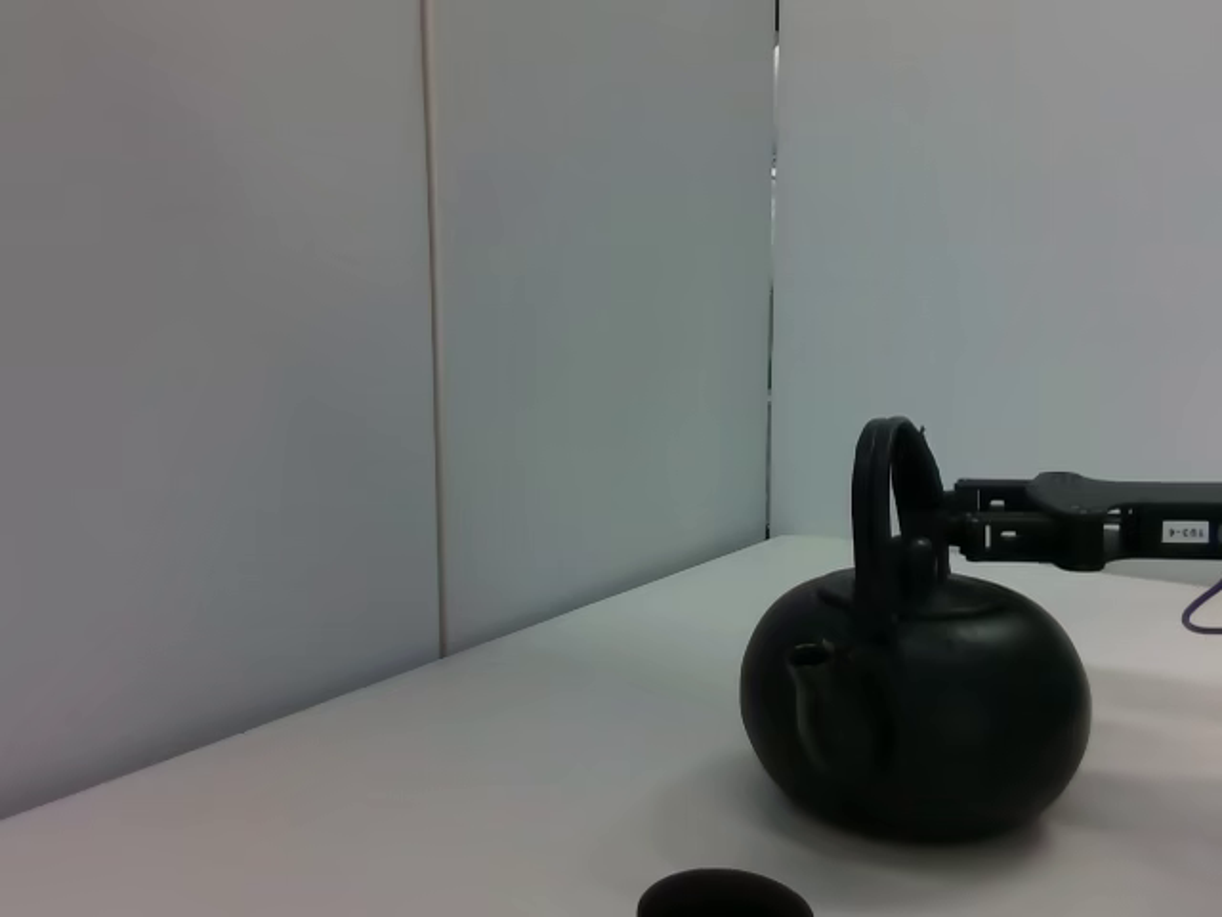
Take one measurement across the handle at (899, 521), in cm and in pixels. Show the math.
Physical size ≈ 7.5 cm
Edge pixels: (898, 417), (901, 606)
Apparent size = sqrt((901 - 898)^2 + (606 - 417)^2) = 189 px
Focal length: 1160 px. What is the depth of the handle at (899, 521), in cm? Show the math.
Distance = focal length * physical size / apparent size = 1160 * 7.5 / 189 = 46.0 cm
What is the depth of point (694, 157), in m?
0.84
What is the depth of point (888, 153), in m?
0.89
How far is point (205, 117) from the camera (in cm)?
51.8
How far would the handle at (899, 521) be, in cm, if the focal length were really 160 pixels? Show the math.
Distance = focal length * physical size / apparent size = 160 * 7.5 / 189 = 6.3 cm
